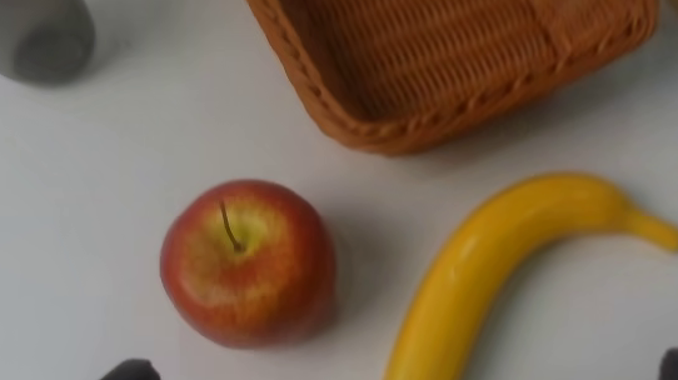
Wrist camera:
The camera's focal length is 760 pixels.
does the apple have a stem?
yes, it does
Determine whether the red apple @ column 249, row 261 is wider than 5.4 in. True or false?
false
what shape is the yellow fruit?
long and curved
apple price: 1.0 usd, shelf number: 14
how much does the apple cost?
1.0 usd
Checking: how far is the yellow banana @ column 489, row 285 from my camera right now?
15 in
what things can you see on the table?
an apple, a banana, a woven basket and a grey object
